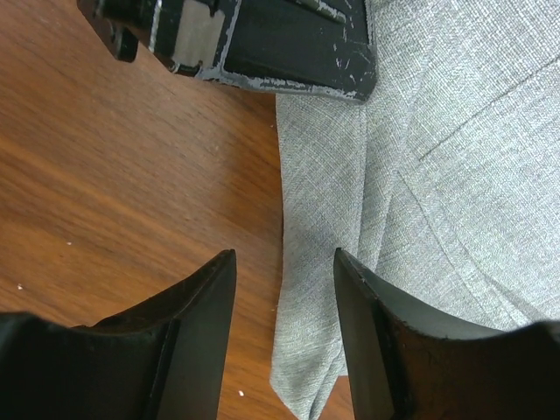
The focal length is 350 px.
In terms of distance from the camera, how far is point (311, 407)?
0.20 m

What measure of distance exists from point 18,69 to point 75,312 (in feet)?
0.44

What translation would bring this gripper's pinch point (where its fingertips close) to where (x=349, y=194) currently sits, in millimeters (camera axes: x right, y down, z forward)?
(31, -28, 13)

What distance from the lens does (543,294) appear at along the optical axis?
199 millimetres

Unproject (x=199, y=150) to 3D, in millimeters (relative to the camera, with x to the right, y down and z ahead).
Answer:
(-41, -30, 160)

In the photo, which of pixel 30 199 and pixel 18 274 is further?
pixel 18 274

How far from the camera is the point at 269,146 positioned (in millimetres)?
160

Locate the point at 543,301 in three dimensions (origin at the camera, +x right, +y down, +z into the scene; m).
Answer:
(0.152, 0.051, 0.201)

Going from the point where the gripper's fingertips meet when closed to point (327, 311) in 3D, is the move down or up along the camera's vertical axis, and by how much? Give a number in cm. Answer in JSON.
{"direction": "down", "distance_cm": 3.3}

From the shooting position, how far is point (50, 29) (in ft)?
0.45

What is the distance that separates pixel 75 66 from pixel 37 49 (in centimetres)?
1.5

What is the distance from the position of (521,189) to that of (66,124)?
0.717 ft

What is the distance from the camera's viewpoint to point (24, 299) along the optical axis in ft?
0.65

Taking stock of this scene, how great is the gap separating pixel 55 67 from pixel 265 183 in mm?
102

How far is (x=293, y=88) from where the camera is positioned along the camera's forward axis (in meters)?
0.10

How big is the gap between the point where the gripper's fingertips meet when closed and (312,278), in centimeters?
3.7

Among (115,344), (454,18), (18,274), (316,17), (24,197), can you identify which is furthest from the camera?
(18,274)

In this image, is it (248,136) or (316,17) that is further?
(248,136)

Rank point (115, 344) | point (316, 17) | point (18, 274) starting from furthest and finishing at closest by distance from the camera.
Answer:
1. point (18, 274)
2. point (316, 17)
3. point (115, 344)

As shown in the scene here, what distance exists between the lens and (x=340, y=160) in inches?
6.17

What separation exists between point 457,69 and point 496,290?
128mm

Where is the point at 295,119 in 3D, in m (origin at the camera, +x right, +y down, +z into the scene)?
(0.004, -0.042, 0.150)

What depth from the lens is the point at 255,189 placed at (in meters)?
0.17

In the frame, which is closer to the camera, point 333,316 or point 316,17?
point 316,17

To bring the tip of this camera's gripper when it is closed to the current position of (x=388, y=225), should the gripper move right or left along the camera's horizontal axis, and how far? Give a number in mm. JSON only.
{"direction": "right", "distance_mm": 54}

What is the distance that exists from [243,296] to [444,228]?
0.12 m

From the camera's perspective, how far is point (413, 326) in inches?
2.67
